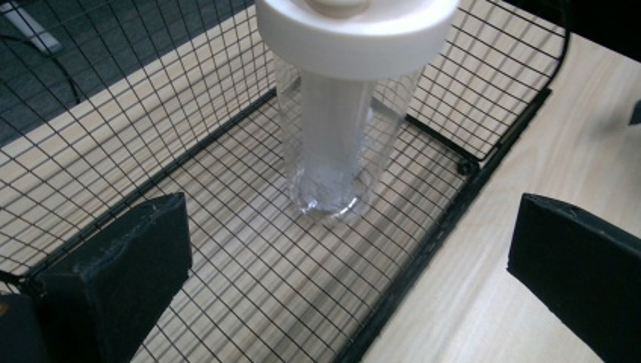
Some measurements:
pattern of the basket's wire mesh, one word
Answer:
grid
I need the depth offset of the surface at x=442, y=117 relative to the bottle seen at x=333, y=136, please. Roughly is fine. Use a full sentence.
Answer:
The depth of the surface at x=442, y=117 minus the depth of the bottle seen at x=333, y=136 comes out to 0.17 meters.
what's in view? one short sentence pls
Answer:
A clear container with a white top stands in a black wire basket on a wooden table, with dark gripper fingers at the sides.
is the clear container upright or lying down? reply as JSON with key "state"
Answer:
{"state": "upright"}
